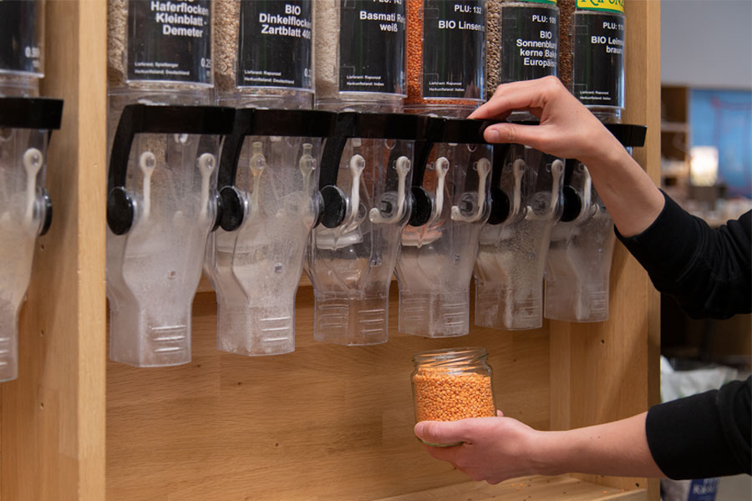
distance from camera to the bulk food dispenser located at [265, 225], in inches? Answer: About 53.6 inches.
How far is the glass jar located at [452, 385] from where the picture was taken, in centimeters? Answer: About 150.9 centimeters.
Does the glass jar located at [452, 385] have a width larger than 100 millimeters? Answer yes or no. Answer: No.
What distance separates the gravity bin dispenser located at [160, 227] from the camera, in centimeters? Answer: About 130.4 centimeters.
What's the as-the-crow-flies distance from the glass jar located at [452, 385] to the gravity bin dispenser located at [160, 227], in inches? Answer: About 15.7 inches.
